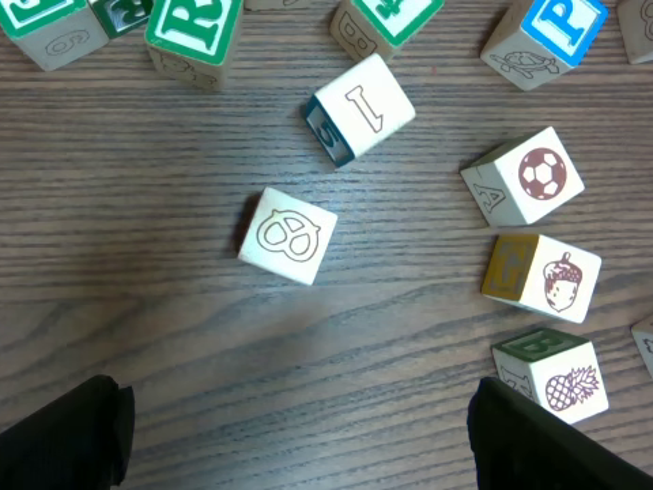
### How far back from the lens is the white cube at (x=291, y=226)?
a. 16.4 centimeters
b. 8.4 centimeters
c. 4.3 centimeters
a. 16.4 centimeters

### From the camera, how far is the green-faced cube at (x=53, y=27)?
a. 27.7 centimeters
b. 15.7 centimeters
b. 15.7 centimeters

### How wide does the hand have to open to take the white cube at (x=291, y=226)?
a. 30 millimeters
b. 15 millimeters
a. 30 millimeters

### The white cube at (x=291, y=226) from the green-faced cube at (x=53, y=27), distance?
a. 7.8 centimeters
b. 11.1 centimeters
b. 11.1 centimeters

